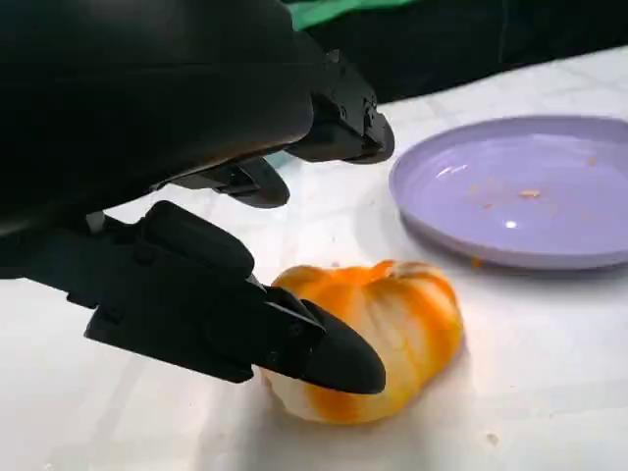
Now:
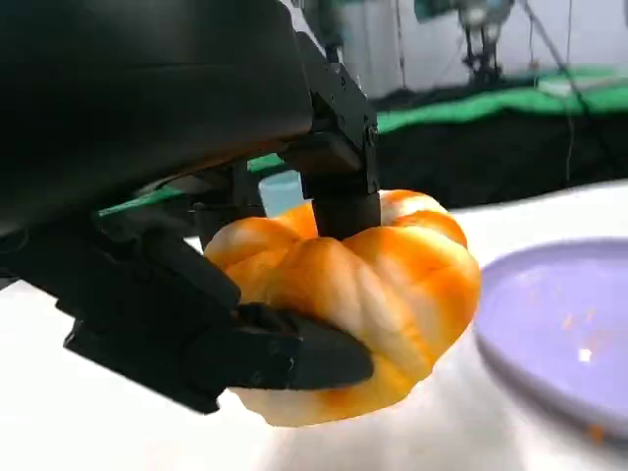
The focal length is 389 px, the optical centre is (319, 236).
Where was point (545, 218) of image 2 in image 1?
[466, 104]
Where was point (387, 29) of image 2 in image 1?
out of view
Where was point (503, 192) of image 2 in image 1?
[438, 80]
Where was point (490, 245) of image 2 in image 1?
[416, 133]
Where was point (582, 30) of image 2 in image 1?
out of view
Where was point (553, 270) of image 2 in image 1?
[462, 151]
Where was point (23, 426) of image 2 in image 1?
[17, 325]
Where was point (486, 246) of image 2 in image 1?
[412, 135]
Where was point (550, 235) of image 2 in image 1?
[469, 120]
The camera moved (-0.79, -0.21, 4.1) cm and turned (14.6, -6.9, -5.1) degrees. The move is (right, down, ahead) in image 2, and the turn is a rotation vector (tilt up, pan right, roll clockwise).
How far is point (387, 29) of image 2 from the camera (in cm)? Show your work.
Same point in image 1: out of view, so can't triangulate
Depth by eye ≈ 164.2 cm
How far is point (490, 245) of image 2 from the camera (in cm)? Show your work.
Same point in image 1: (416, 133)
Lens distortion: small
Corrected for the turn = (416, 133) rotated by (-14.6, 6.9, 5.1) degrees = (468, 244)
Disparity in x = 468 - 490 = -22 px
Pixels from centre = 468 - 319 = 149 px
Depth = (focal length * move right - pixels from centre * move ahead) / disparity = (389 * (-0.79) - 149 * 4.1) / (-22) = (-307.31 - 610.9) / (-22) = -918.21 / (-22) = 41.7 cm
